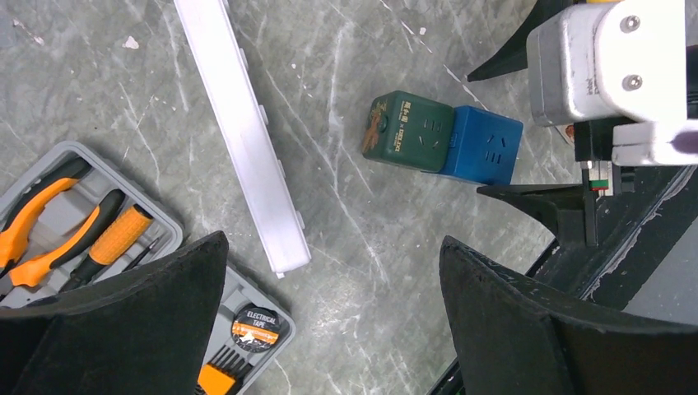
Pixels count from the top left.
**Of right or left, which half of the picture lacks the white power strip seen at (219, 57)?**
right

**To slide the white power strip toward the centre of the photo, which side of it should I push, left or right?**
left

**If you crop this photo from the bottom edge upward, is the dark green plastic cube socket the last of the two to be cut away, compared with the white power strip?**
no

